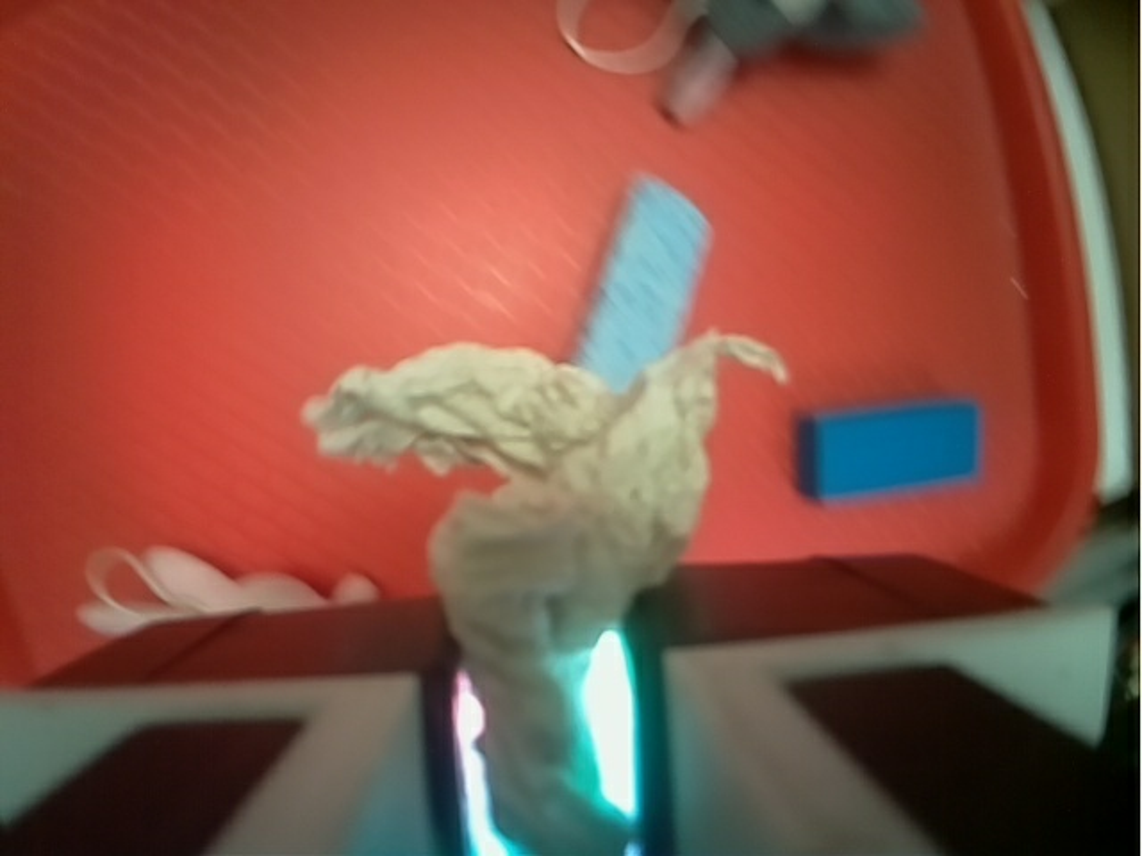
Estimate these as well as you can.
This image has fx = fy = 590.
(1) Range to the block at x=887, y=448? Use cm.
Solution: Around 18.6 centimetres.
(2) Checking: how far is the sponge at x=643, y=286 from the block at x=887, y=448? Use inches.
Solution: Around 3.8 inches.
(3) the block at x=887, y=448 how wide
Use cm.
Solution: Around 2.8 centimetres.
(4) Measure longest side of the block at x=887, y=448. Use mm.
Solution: Around 64 millimetres.
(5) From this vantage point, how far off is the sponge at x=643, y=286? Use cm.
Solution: Around 16.7 centimetres.
